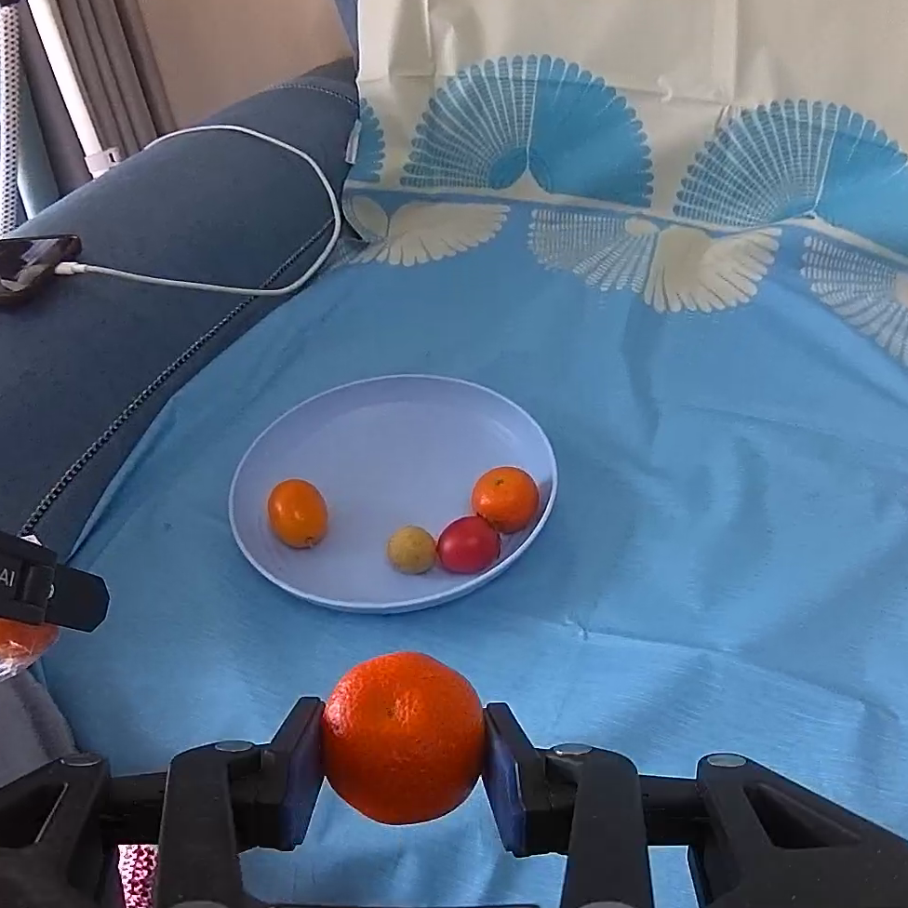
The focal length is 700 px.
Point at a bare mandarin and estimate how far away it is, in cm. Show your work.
Pixel: (404, 736)
Edges: (398, 652), (409, 824)
Span in the image = sqrt((409 - 398)**2 + (824 - 652)**2) = 172 px
True span ~ 3.1 cm
Depth = focal length * true span / span in the image = 700 * 3.1 / 172 = 12.6 cm
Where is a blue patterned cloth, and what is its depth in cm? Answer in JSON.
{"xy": [739, 675], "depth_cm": 31.8}
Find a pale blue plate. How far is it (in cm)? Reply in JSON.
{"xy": [376, 414], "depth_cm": 47.5}
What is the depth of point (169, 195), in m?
0.500
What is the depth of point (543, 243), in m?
0.627
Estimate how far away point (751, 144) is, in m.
0.524
